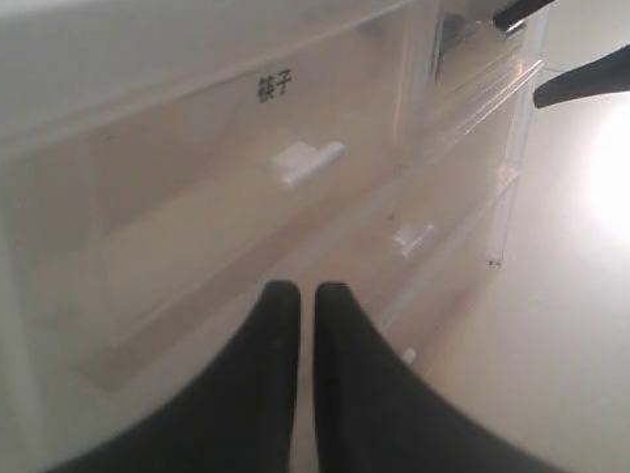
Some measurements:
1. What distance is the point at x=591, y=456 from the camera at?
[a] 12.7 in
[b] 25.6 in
a
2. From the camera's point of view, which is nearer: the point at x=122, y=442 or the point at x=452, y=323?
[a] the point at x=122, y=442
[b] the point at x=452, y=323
a
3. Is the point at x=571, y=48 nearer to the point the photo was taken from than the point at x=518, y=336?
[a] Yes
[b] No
b
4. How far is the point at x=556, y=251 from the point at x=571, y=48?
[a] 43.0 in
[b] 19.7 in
b
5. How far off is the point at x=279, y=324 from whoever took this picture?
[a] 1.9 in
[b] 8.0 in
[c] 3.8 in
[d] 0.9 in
c
